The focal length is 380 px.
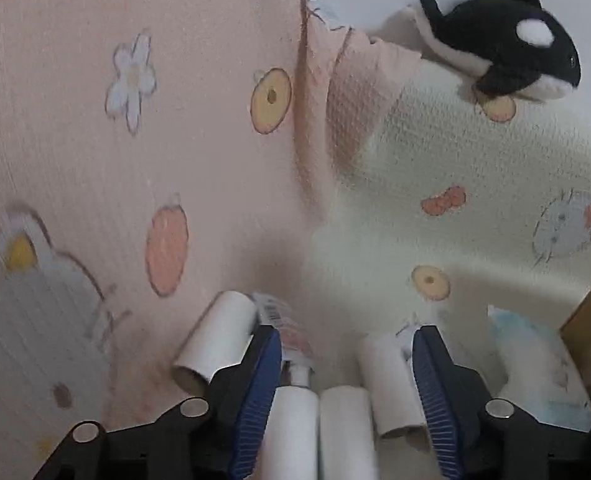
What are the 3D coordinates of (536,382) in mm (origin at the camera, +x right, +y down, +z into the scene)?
(206, 127, 269)

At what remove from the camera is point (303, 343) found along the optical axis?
0.353 meters

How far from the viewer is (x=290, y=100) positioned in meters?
0.403

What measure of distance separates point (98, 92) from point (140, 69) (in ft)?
0.130

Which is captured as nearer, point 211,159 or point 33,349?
point 33,349

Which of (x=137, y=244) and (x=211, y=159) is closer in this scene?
(x=137, y=244)

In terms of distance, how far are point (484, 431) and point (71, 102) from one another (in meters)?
0.203

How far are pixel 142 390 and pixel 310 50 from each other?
0.349m

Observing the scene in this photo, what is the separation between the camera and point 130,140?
20.6 cm

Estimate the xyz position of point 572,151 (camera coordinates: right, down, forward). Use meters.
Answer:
(0.351, -0.117, 0.389)

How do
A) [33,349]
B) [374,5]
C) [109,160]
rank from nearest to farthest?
[33,349] → [109,160] → [374,5]

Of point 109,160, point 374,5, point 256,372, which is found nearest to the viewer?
point 256,372

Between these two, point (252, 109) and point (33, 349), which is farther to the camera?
point (252, 109)

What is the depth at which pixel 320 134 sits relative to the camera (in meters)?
0.422

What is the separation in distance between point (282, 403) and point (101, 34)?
0.282 metres

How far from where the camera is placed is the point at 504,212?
46.3 centimetres

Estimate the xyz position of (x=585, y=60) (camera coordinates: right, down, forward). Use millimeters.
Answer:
(424, -277, 405)

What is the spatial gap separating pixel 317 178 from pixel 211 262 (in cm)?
18.3

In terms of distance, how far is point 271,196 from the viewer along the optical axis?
1.406 ft

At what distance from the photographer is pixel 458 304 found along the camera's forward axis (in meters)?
0.457

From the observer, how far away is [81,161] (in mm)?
168

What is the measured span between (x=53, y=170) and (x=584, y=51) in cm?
64.0

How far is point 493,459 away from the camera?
6.1 cm
